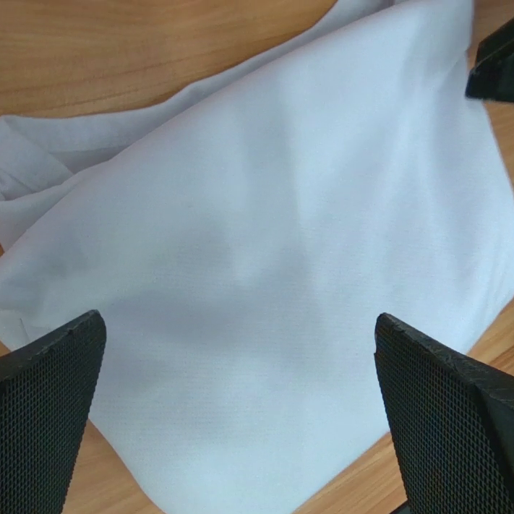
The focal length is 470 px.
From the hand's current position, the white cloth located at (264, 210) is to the right.
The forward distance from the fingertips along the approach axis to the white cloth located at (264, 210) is 6 cm.
